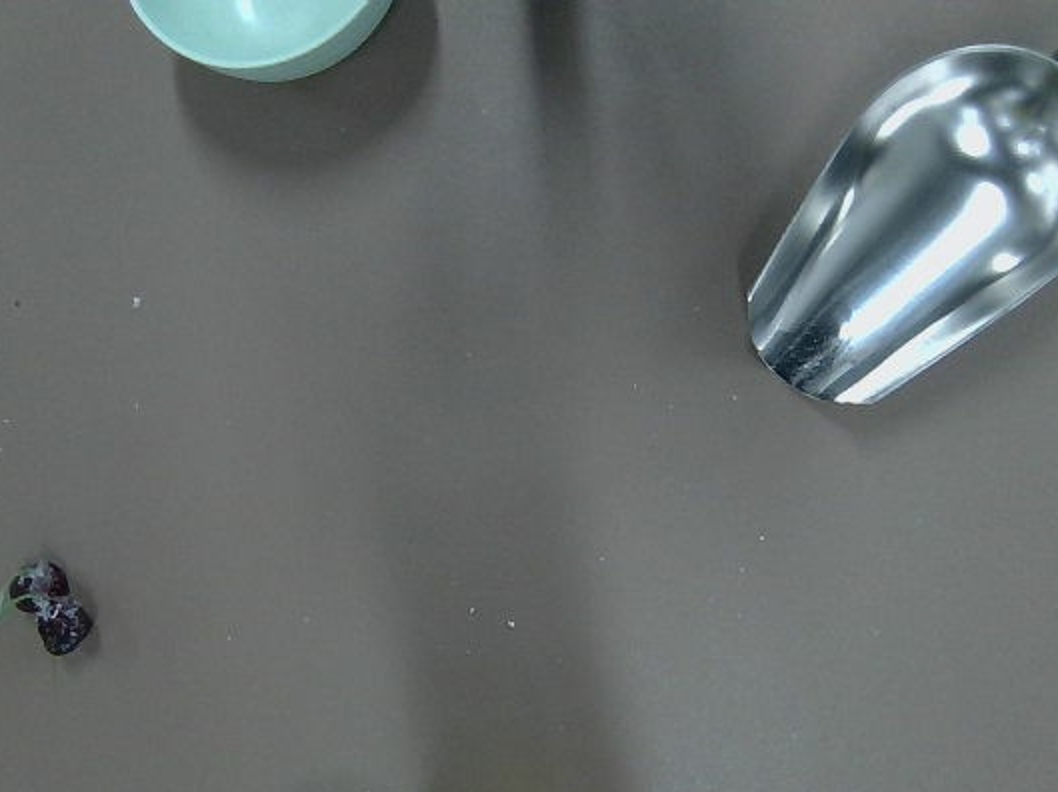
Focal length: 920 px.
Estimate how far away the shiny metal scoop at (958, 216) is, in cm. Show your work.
True span ≈ 9.6 cm
Opposite edges: (875, 104), (1021, 300)
Span in the image = √((1021 − 875)² + (300 − 104)²) = 244 px
Depth = focal length × true span ÷ span in the image = 920 × 9.6 ÷ 244 = 36.2 cm
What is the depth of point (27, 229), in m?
0.478
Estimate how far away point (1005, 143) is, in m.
0.361
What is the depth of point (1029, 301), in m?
0.384
